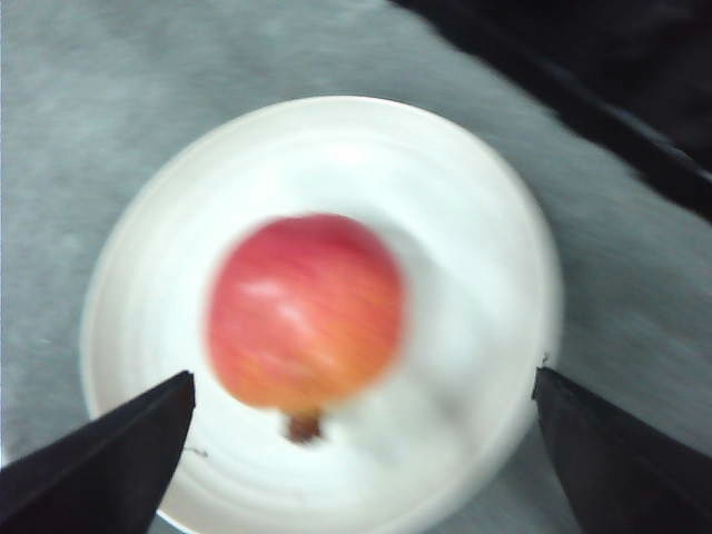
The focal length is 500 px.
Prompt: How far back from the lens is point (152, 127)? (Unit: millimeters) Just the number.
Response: 289

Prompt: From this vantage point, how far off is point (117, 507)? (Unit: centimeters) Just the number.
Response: 9.0

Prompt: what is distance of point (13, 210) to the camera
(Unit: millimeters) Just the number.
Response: 288

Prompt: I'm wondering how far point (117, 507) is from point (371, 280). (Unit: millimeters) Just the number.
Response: 115

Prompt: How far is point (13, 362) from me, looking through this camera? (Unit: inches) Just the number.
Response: 10.1

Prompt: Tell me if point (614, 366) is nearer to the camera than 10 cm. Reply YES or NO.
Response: NO

